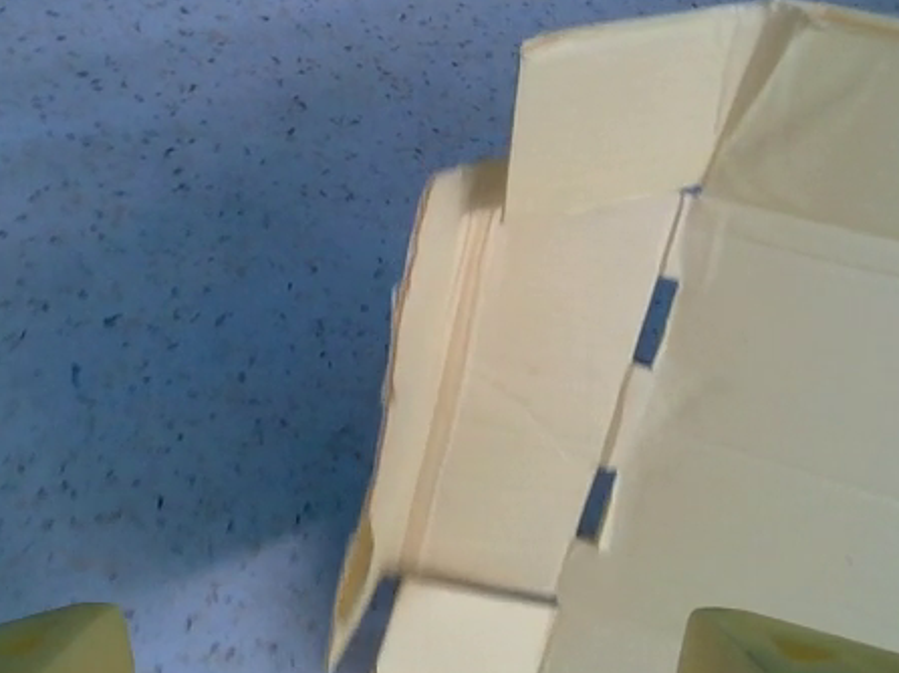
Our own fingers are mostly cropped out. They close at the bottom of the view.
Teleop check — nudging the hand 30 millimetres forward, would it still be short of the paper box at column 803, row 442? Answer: Yep.
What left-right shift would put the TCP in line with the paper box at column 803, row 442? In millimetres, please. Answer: Right: 77 millimetres.
